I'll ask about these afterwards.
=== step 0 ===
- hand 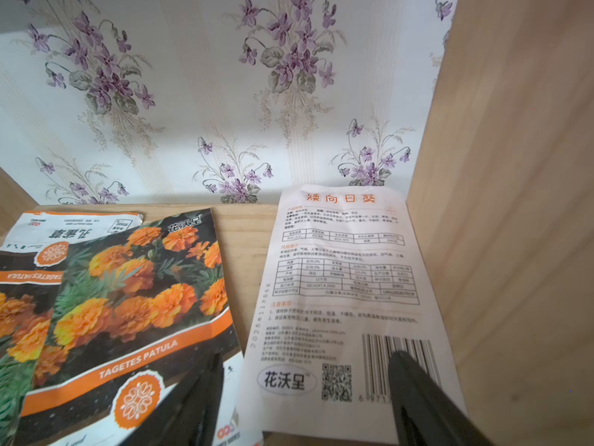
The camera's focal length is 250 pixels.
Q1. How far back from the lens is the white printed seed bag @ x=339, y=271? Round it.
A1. 17 centimeters.

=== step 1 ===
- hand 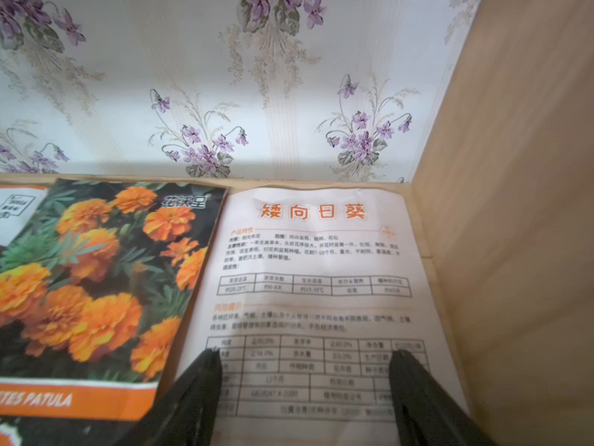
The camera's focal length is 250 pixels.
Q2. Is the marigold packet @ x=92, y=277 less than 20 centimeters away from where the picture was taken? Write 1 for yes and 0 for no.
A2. 1

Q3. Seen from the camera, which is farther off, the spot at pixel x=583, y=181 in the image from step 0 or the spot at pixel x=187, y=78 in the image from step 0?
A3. the spot at pixel x=187, y=78 in the image from step 0

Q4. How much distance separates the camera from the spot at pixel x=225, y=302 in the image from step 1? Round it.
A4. 12 centimeters from the camera.

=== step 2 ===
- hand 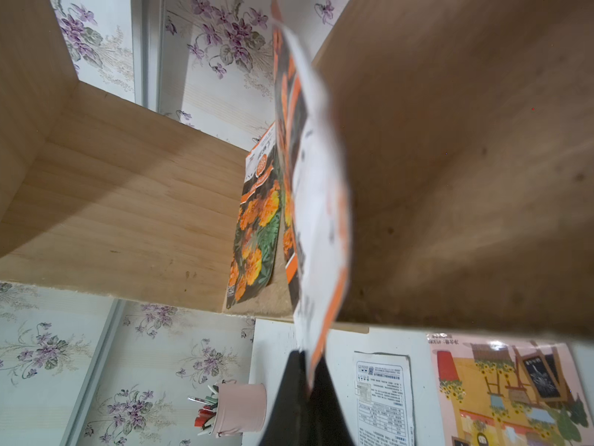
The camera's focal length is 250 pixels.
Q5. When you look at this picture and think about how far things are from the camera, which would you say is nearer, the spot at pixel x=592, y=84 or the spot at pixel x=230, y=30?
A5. It looks like the spot at pixel x=592, y=84 is nearer.

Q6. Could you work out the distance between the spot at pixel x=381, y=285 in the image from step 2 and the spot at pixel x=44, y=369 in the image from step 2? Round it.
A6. approx 87 centimeters

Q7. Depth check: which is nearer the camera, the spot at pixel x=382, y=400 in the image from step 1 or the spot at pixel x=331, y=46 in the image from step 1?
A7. The spot at pixel x=382, y=400 in the image from step 1 is closest.

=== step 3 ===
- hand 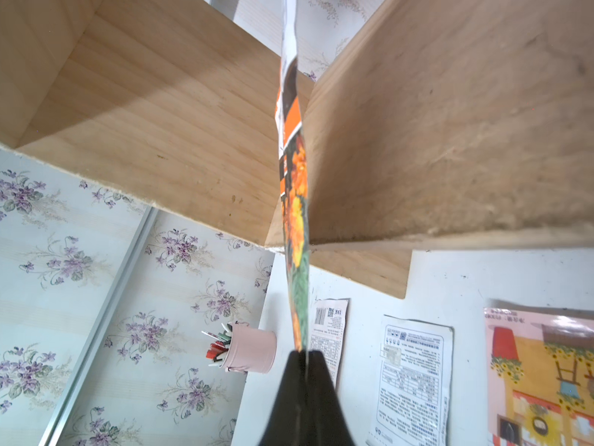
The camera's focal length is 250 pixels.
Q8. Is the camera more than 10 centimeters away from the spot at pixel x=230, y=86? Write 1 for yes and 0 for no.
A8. 1

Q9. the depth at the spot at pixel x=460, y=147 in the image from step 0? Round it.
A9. The depth is 12 centimeters.

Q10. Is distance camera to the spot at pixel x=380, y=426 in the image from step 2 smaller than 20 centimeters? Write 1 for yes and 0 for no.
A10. 0

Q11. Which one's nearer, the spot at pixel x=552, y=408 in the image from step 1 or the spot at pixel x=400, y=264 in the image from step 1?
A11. The spot at pixel x=552, y=408 in the image from step 1.

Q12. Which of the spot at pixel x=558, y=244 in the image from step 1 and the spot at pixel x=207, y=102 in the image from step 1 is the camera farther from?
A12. The spot at pixel x=207, y=102 in the image from step 1, I'd say.

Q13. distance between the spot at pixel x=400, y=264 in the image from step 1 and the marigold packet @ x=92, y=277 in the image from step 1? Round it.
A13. I get 15 centimeters.

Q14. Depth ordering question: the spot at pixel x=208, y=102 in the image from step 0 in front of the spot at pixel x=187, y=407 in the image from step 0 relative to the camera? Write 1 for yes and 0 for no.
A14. 0

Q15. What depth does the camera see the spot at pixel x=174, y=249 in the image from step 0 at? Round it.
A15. Somewhere near 20 centimeters.

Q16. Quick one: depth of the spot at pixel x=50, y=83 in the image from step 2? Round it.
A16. The spot at pixel x=50, y=83 in the image from step 2 sits about 23 centimeters away.

